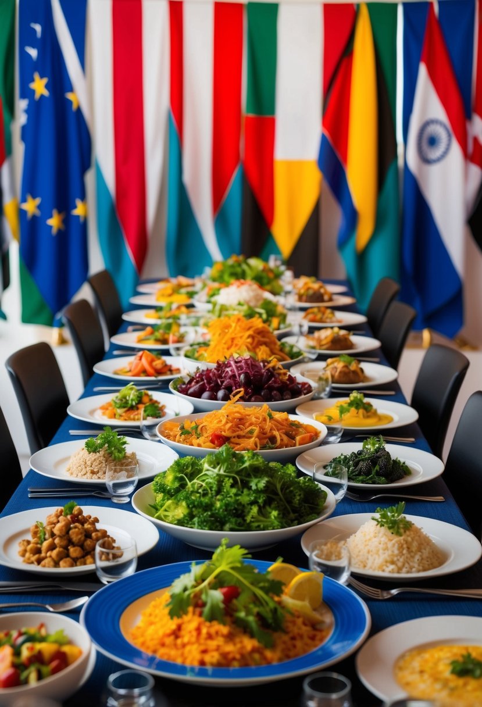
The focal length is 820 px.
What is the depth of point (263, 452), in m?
1.866
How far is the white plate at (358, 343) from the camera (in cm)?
314.8
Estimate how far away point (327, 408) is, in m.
2.393
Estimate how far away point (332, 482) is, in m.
1.641
